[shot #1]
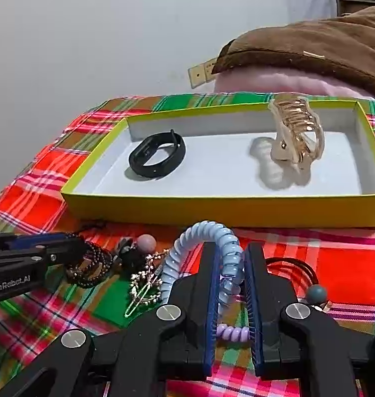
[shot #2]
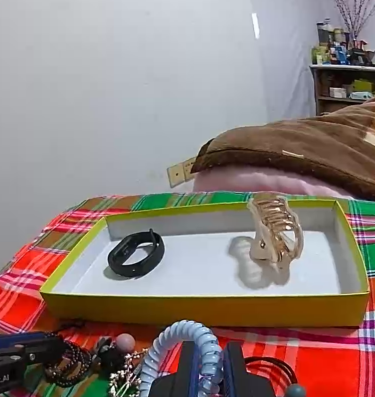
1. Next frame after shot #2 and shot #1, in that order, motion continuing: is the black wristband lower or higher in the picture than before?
higher
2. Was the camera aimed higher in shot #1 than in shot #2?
no
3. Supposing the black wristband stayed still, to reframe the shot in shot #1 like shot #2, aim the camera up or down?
up
